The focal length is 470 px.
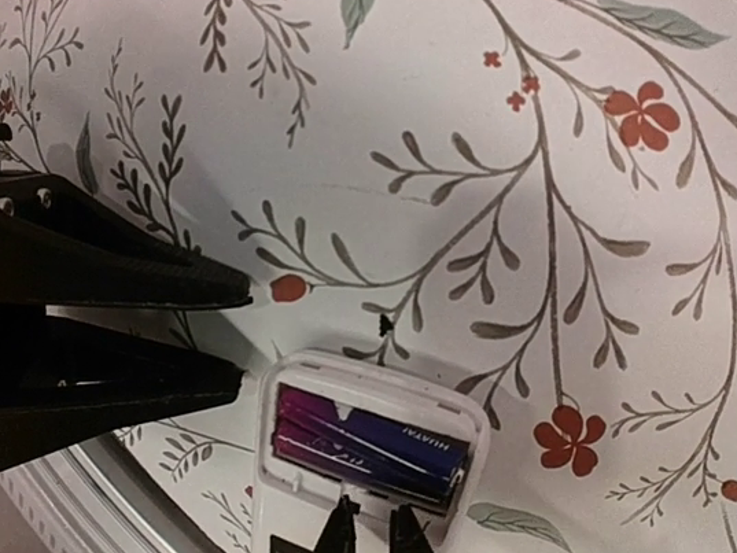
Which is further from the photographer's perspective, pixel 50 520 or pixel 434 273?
pixel 50 520

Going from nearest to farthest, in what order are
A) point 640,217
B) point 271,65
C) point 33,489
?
point 640,217, point 271,65, point 33,489

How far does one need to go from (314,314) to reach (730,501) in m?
0.119

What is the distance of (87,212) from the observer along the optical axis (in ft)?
0.381

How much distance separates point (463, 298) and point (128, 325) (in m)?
0.109

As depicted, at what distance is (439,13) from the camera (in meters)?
0.092

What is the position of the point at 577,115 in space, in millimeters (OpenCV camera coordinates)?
(43, -33, 87)

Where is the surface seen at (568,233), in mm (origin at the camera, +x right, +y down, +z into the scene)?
(42, -9, 91)

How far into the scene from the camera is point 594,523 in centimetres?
9.8

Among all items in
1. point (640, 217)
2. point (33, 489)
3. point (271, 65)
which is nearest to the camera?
point (640, 217)

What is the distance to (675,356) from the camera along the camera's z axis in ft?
0.283

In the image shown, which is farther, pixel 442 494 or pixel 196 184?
pixel 196 184

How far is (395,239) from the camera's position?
105 millimetres

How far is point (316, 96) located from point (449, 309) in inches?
2.31

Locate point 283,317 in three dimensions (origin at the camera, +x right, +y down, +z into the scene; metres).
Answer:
(-0.022, 0.011, 0.119)

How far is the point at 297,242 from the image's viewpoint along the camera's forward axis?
11.4 centimetres

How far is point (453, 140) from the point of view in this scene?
3.80 inches

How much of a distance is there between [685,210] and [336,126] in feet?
0.261

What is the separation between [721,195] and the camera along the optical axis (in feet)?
0.256

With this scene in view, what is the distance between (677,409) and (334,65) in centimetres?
11.3

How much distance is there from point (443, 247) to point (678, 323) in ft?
0.181

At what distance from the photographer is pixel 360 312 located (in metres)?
0.111
